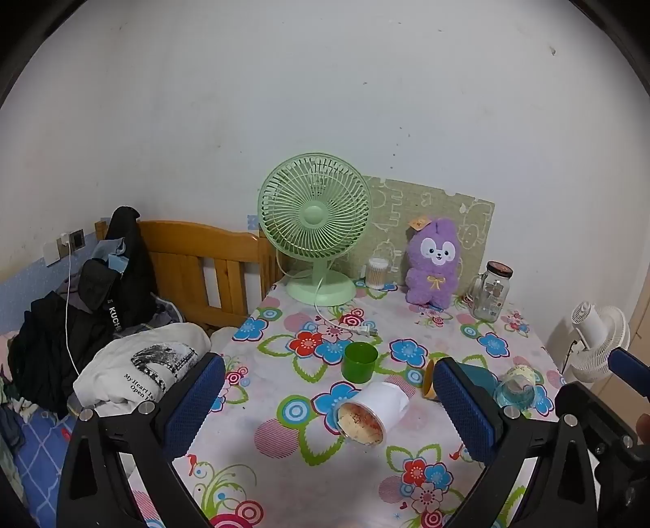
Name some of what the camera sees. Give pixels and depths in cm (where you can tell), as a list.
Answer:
- floral tablecloth (325,479): 22.2 cm
- white paper cup (368,410)
- clear glass cup (517,386)
- green fan (315,228): 45.1 cm
- purple plush toy (434,262): 56.1 cm
- glass mug jar (490,291)

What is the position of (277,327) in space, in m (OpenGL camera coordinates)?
(-0.098, -0.087, -0.484)

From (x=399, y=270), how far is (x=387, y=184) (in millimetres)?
241

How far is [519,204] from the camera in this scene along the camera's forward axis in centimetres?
53.1

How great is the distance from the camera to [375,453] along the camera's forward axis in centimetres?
25.6

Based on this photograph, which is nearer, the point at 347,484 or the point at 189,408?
the point at 189,408

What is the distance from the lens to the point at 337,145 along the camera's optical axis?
22.43 inches

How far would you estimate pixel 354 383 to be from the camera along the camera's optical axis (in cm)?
36.9

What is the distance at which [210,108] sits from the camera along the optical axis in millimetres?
557

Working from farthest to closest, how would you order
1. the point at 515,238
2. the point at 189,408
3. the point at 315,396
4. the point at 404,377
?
the point at 515,238, the point at 404,377, the point at 315,396, the point at 189,408

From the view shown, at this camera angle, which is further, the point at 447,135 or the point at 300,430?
the point at 447,135

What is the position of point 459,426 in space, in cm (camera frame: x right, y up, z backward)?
(5.3, -5.7, -7.8)

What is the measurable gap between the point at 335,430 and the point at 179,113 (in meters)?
0.943

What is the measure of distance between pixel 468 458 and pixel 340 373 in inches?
9.67

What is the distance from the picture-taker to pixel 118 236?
2.232 feet

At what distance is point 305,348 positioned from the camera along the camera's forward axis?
0.437 meters

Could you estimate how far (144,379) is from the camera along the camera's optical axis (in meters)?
0.375

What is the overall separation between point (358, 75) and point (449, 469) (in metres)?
0.817
